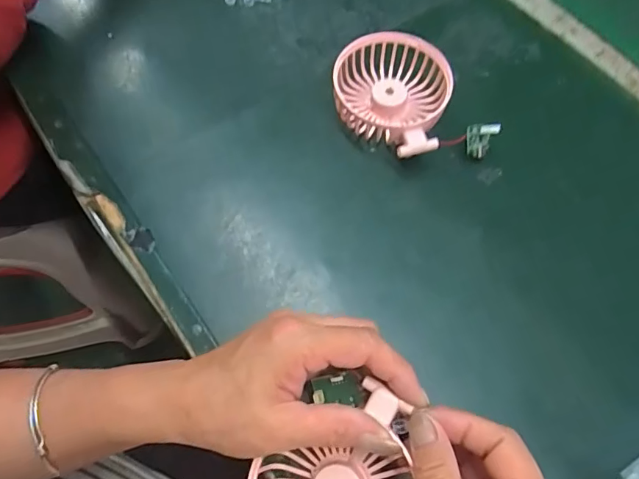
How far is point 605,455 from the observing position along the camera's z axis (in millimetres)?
297

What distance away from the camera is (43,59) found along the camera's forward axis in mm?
421

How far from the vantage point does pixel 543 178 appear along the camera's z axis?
1.201 ft

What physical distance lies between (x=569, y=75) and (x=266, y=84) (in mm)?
258

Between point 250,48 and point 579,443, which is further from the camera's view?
point 250,48

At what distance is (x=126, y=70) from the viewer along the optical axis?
0.405 metres

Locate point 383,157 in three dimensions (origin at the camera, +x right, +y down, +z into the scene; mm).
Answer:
(49, -63, 367)

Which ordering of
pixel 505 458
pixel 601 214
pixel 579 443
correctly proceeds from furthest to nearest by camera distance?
pixel 601 214 > pixel 579 443 > pixel 505 458

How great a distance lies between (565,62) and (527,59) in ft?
0.107

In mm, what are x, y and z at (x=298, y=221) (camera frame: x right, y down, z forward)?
(-15, -13, 340)

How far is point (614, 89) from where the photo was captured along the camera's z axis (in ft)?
1.309

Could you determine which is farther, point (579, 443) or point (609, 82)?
point (609, 82)

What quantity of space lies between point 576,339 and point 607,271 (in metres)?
0.057

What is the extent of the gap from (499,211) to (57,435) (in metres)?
0.316

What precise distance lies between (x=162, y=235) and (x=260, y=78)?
158 mm

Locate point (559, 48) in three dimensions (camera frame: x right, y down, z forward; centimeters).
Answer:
(21.0, -16.7, 41.5)

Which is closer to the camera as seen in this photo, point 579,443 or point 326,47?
point 579,443

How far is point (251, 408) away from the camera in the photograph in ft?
0.735

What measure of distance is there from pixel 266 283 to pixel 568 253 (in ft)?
0.717

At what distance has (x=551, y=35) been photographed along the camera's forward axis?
1.380ft

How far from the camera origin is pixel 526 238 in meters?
0.347

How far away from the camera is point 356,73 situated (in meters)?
0.390

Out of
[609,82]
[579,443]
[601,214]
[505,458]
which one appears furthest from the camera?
[609,82]
